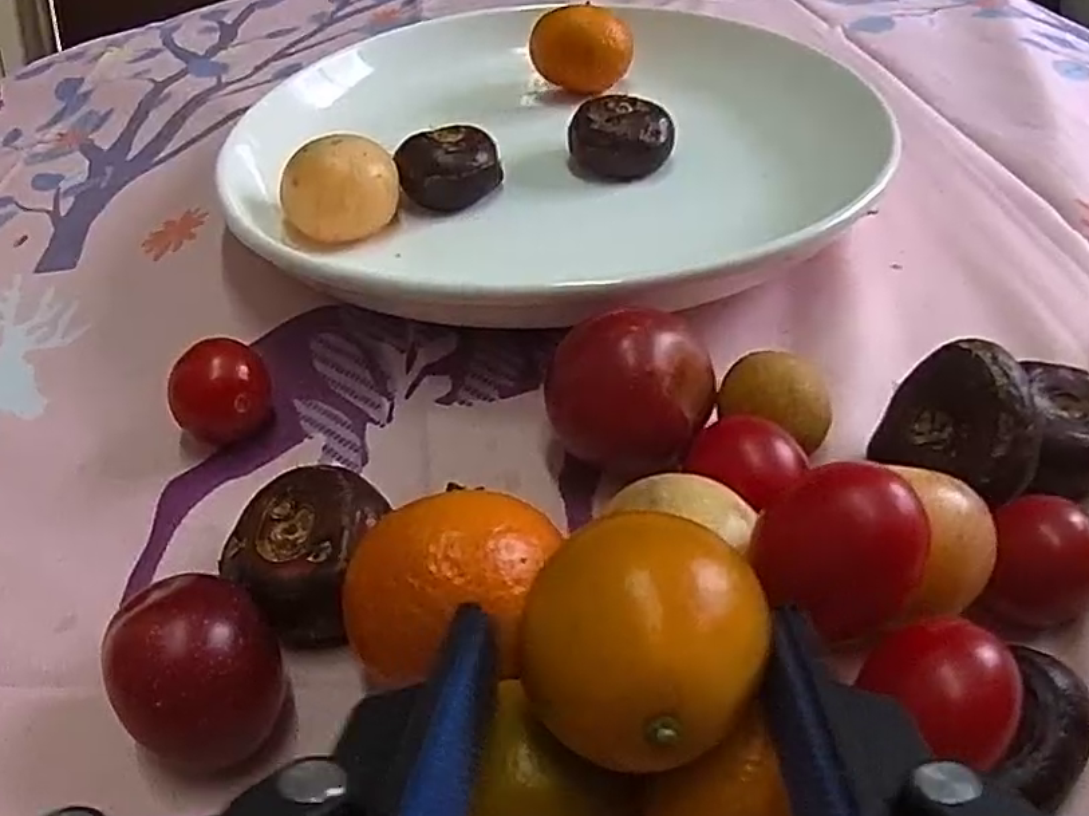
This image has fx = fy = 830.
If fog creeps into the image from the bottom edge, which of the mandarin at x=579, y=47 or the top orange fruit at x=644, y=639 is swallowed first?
the top orange fruit
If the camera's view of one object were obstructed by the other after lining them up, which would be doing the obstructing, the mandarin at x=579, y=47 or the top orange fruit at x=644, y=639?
the top orange fruit
